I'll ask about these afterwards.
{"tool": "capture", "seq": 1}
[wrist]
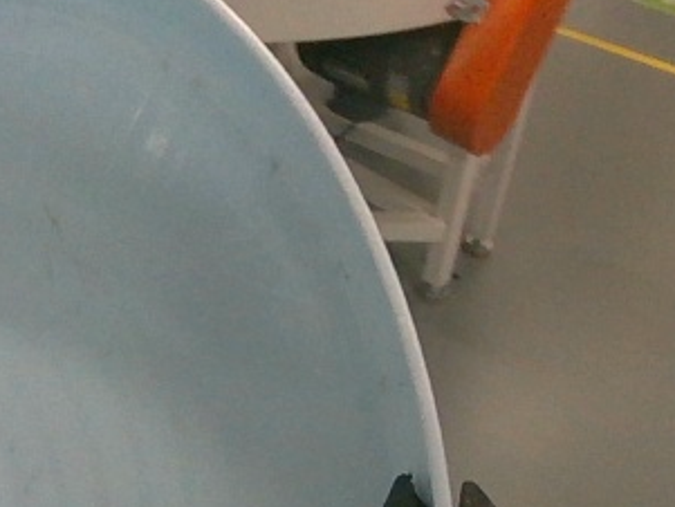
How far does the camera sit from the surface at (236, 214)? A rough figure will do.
Approx. 5 inches.
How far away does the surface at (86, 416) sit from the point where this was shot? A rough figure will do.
Approx. 5 inches.
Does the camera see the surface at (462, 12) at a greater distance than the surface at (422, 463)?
Yes.
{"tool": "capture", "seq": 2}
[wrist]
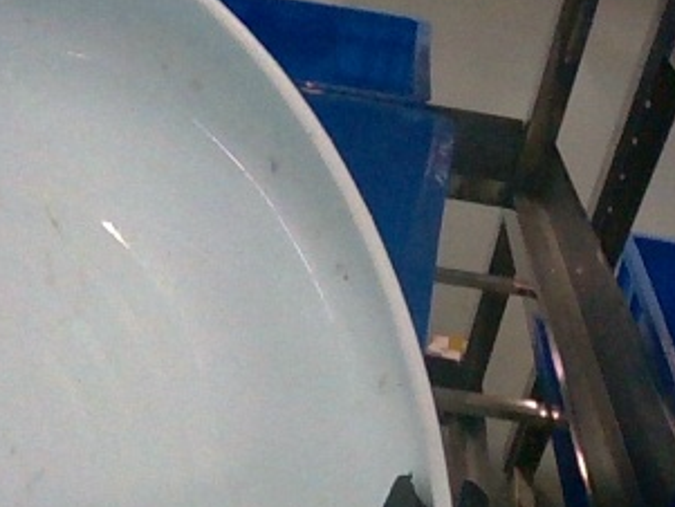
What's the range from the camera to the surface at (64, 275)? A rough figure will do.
Approx. 5 inches.
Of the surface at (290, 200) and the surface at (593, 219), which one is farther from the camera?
The surface at (593, 219).
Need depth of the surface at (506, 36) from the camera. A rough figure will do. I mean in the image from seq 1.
Approx. 53 inches.
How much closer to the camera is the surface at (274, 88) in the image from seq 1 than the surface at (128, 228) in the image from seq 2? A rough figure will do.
1 inch.
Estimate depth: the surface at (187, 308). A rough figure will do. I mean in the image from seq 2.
Approx. 5 inches.
